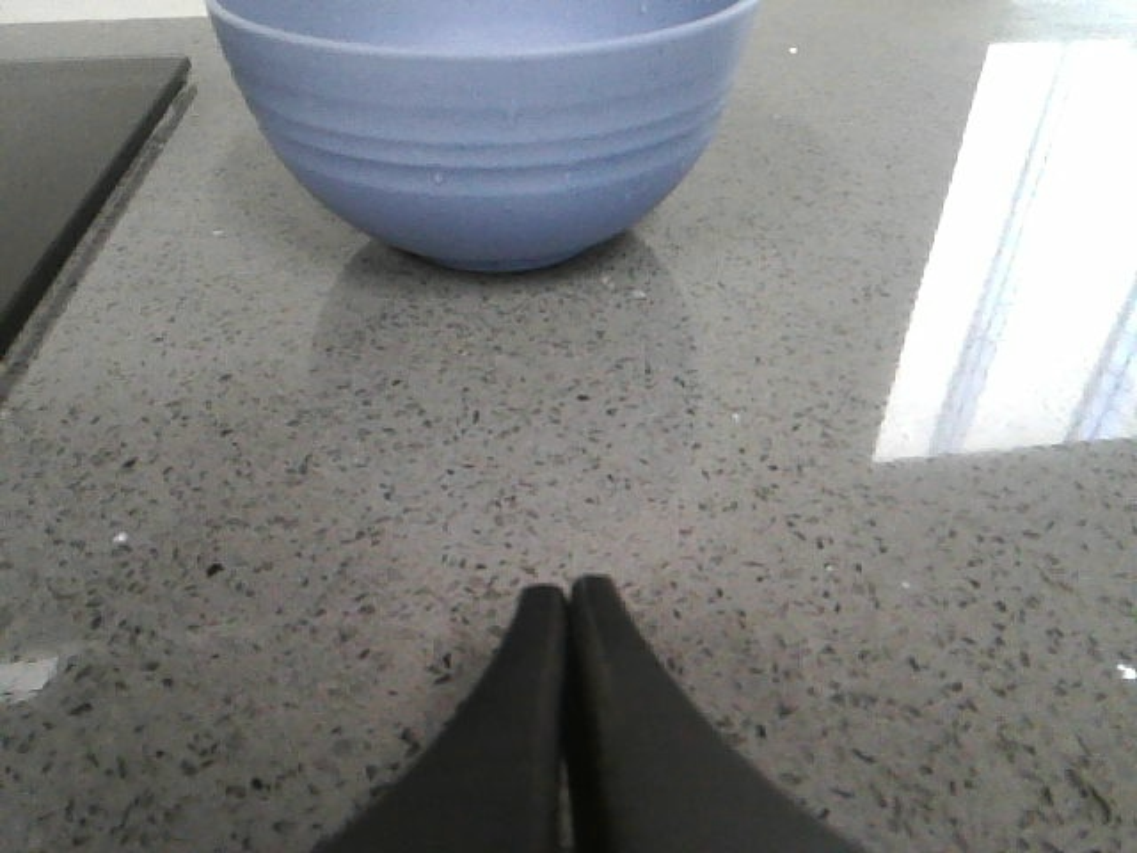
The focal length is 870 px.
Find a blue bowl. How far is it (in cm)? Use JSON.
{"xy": [485, 127], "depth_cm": 19.5}
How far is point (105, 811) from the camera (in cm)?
13.0
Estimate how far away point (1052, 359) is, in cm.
22.6
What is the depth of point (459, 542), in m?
0.17
